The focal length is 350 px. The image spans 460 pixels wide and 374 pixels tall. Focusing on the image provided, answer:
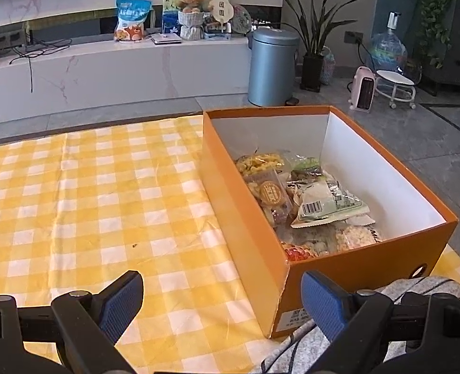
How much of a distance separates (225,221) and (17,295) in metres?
0.256

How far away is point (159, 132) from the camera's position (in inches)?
25.14

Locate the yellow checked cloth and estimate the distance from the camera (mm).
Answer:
(31,217), 429 mm

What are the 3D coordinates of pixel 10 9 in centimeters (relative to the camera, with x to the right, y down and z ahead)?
(-112.1, -92.6, 141.0)

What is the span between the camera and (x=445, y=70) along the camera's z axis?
7.344 ft

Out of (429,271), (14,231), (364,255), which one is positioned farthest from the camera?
(14,231)

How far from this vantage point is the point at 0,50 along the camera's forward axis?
149.3 cm

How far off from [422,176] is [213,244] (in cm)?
124.8

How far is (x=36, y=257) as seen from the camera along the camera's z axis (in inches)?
14.83

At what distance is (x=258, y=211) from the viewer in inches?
11.93

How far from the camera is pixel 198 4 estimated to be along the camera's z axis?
1.698m

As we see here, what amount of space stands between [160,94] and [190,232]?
1450 mm

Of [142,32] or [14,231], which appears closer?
[14,231]

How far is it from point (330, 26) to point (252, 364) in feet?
6.291

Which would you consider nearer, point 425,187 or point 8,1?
point 425,187

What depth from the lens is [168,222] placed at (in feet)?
1.459

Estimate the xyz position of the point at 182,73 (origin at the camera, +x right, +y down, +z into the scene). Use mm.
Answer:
(-239, -571, 1728)

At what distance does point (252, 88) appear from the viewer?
1.771m
